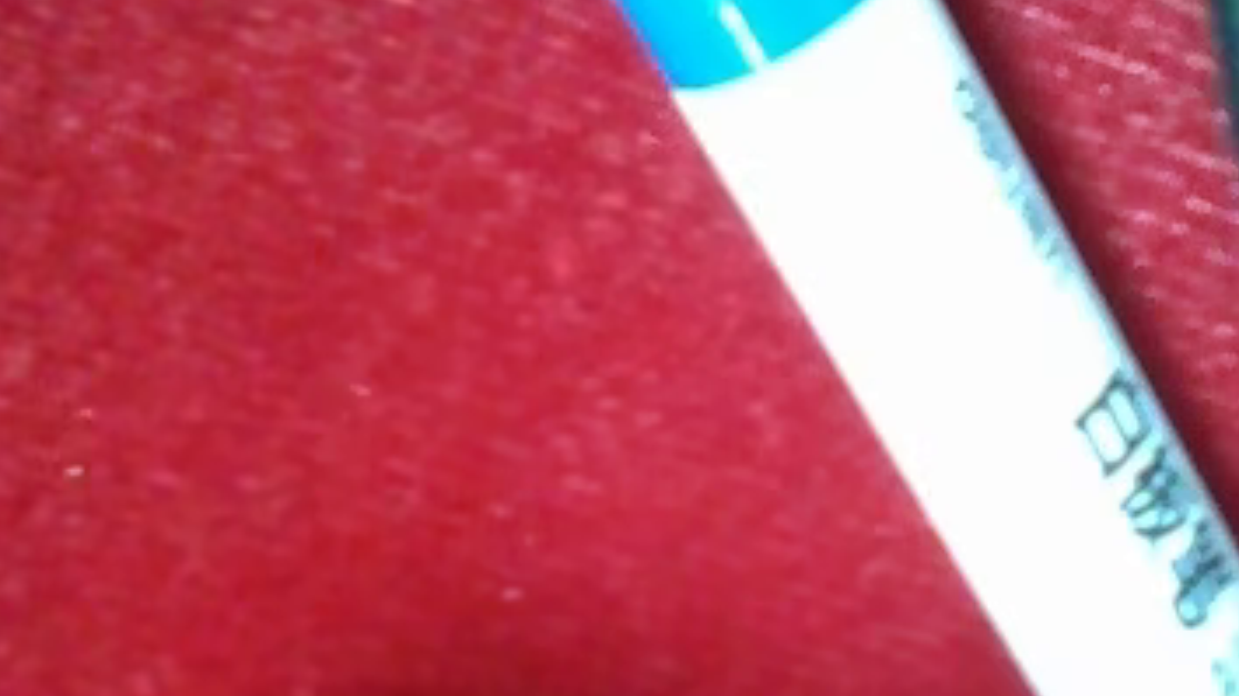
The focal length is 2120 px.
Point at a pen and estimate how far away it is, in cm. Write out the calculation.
Pixel: (1044, 407)
Edge pixels: (903, 476), (1124, 341)
Apparent span = sqrt((1124 - 903)^2 + (476 - 341)^2) = 259 px
True span ≈ 1.6 cm
Depth = focal length * true span / apparent span = 2120 * 1.6 / 259 = 13.1 cm
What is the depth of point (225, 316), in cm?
13.6
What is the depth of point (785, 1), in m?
0.11
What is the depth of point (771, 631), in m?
0.15
